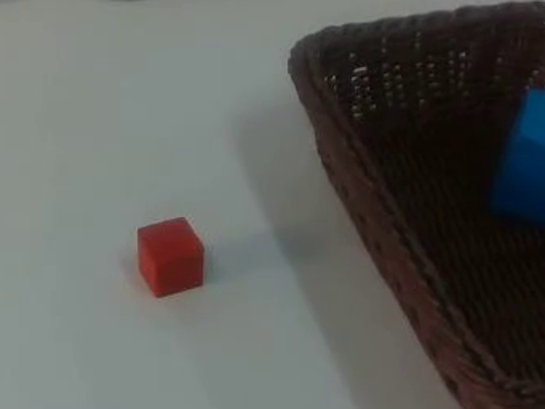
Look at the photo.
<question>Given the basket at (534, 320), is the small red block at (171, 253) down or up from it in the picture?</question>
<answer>Up</answer>
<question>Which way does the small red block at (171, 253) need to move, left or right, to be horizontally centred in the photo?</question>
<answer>Right</answer>
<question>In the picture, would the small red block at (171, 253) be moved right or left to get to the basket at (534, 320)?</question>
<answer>Right</answer>
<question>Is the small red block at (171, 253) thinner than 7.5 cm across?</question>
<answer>Yes</answer>
